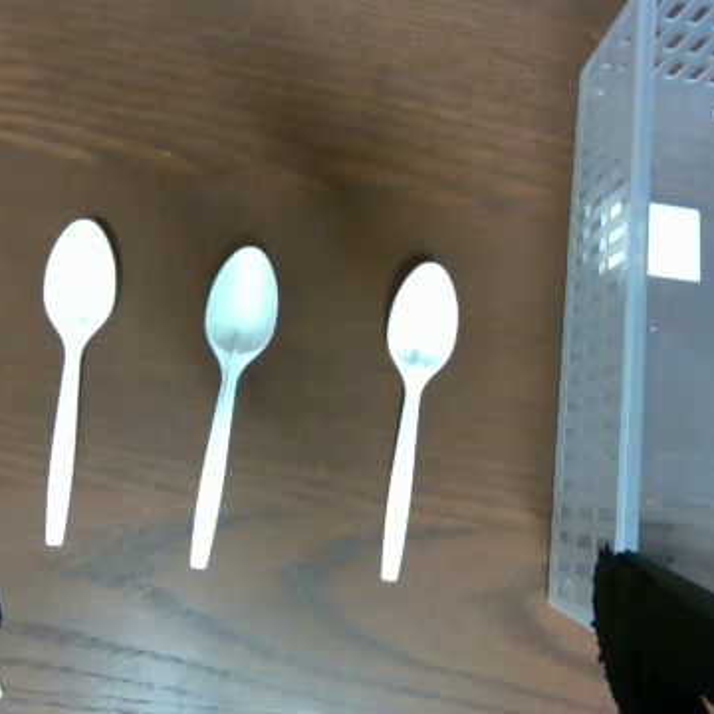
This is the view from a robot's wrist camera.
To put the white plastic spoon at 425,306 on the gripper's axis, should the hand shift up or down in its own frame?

In the tool frame, the vertical direction toward the white plastic spoon at 425,306 is down.

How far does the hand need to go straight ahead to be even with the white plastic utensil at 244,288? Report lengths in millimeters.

Close to 250 mm.

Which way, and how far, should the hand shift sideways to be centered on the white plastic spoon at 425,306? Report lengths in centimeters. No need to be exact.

About 7 cm to the right.

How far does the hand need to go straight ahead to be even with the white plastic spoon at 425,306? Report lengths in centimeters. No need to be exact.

25 cm ahead.

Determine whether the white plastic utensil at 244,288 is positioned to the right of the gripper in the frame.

No.

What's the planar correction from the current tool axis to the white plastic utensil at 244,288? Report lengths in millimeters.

It's 22 mm to the left and 45 mm down.

